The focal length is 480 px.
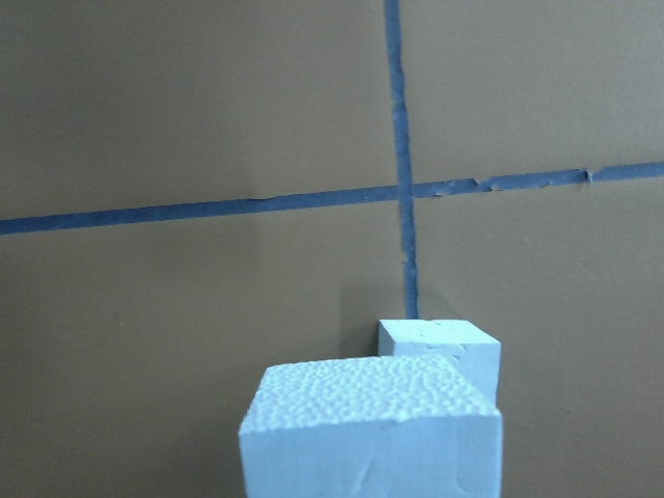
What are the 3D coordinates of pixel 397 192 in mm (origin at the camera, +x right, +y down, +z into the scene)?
(44, -40, 325)

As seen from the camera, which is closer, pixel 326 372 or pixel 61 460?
pixel 326 372

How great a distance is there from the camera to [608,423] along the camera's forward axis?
0.343 m

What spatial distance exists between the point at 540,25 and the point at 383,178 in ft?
0.480

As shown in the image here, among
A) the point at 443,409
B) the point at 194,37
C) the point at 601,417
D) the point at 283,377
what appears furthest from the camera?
the point at 601,417

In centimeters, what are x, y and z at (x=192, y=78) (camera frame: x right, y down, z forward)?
(-9.1, -11.3, 31.3)

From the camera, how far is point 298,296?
1.071ft

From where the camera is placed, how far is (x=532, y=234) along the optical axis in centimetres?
33.1

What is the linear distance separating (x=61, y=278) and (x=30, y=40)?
0.504 ft

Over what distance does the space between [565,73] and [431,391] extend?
273mm

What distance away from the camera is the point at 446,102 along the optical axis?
32.2cm

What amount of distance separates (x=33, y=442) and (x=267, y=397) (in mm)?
264

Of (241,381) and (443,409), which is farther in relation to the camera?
(241,381)

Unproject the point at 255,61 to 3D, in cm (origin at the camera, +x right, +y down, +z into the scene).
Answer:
(-5.0, -12.4, 31.4)

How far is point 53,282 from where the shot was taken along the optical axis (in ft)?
1.043

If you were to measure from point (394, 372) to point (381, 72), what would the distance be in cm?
22.3

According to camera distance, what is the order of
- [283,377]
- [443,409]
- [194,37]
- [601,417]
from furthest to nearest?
[601,417] → [194,37] → [283,377] → [443,409]

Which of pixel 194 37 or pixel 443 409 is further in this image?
pixel 194 37

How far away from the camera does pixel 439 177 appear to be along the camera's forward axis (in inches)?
12.80

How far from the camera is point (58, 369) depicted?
322mm

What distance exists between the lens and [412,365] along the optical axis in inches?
6.68

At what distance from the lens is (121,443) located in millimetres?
328

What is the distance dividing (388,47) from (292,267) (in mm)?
159
